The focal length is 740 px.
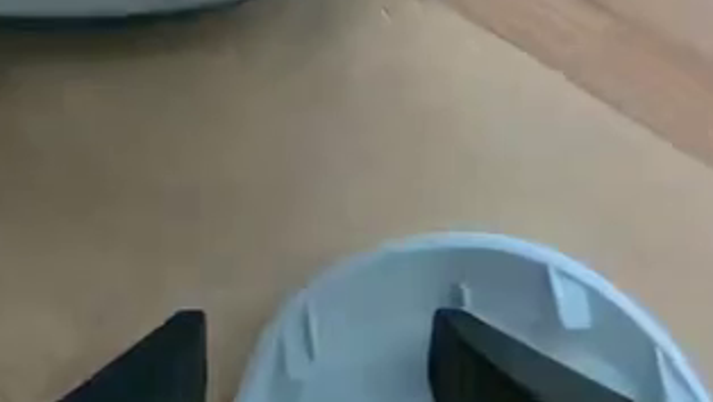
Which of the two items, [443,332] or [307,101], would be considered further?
[307,101]

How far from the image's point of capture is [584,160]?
132 millimetres

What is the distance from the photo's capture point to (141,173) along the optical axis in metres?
0.124

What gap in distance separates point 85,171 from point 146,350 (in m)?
0.049

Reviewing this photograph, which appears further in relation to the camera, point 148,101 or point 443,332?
point 148,101

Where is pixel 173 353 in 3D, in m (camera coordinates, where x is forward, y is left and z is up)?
(0.086, 0.022, -0.018)

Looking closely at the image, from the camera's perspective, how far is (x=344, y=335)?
11.8 cm

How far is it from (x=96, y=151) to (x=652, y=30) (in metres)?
0.101

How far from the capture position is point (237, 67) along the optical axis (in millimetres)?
129

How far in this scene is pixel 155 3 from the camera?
0.112 m

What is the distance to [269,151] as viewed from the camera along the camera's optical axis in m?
0.127

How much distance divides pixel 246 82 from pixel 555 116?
5.4 cm

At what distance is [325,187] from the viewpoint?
0.415 feet

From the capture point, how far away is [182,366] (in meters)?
0.083

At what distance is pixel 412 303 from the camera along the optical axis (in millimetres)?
119

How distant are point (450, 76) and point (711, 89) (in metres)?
0.046

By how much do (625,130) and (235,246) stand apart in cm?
7.1

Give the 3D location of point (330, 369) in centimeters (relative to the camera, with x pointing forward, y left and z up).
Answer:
(11.7, 0.4, -2.7)

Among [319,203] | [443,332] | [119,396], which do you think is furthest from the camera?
[319,203]

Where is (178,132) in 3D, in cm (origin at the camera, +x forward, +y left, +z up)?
(12.6, 3.1, 1.2)

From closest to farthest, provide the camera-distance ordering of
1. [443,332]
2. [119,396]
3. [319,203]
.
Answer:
[119,396] < [443,332] < [319,203]
